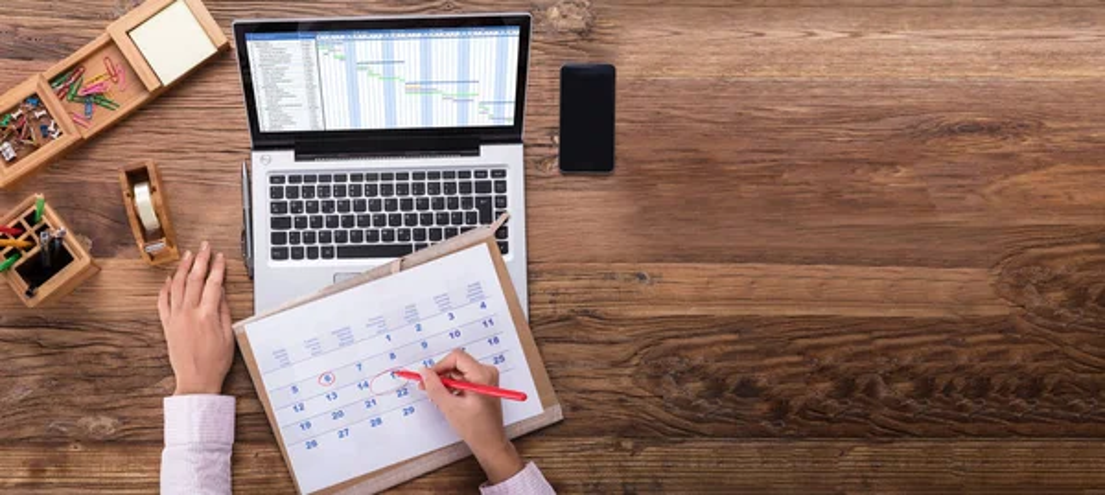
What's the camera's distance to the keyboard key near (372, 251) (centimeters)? 154.2 centimeters.
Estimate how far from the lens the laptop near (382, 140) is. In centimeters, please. 154.1 centimeters.
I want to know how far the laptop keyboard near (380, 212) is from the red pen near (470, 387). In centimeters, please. 24.1 centimeters.
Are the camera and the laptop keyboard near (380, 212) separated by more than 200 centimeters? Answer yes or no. No.
